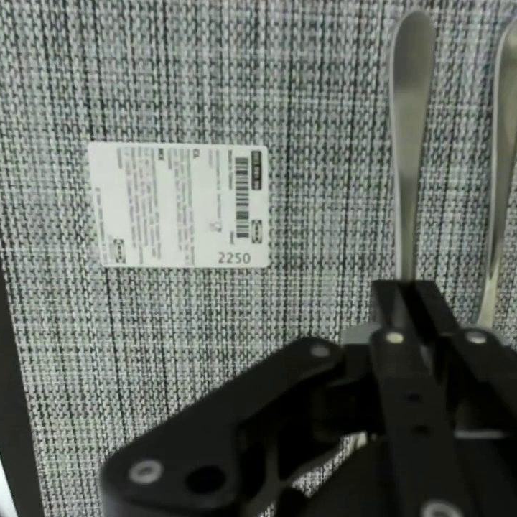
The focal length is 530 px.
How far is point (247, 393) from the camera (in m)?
0.104
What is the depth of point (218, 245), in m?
0.192
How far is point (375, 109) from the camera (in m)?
0.179
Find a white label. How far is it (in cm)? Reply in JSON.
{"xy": [179, 205], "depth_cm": 18.6}
